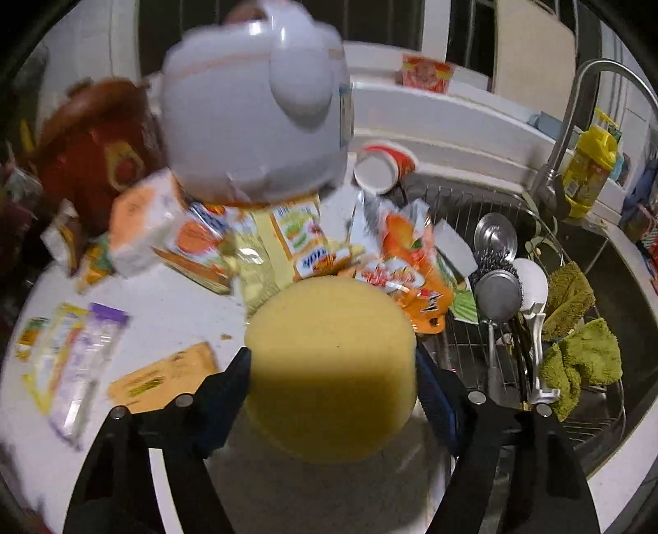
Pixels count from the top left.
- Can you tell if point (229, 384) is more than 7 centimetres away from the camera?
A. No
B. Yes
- B. Yes
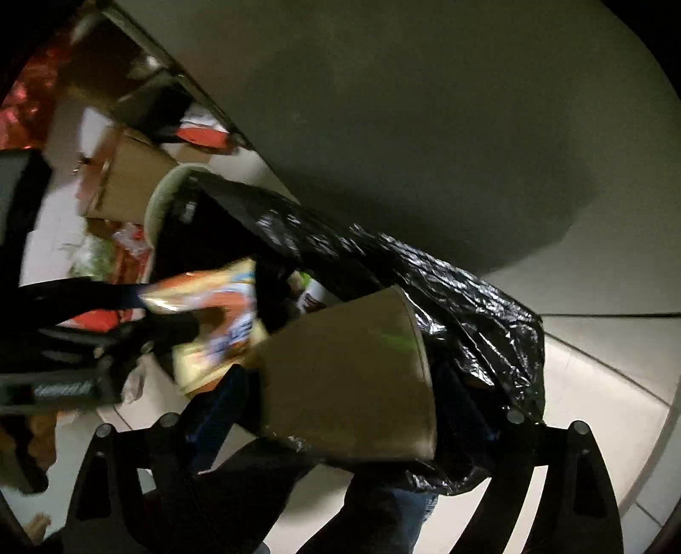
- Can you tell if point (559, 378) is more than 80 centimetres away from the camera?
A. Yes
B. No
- B. No
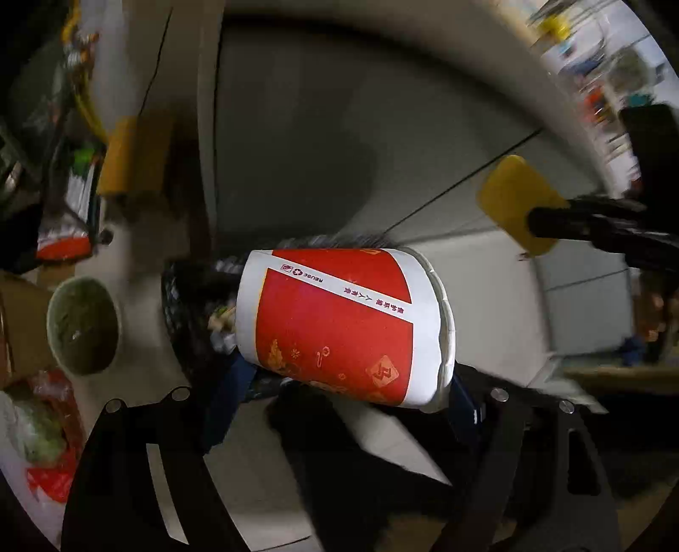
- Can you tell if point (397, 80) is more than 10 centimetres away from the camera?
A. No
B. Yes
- B. Yes
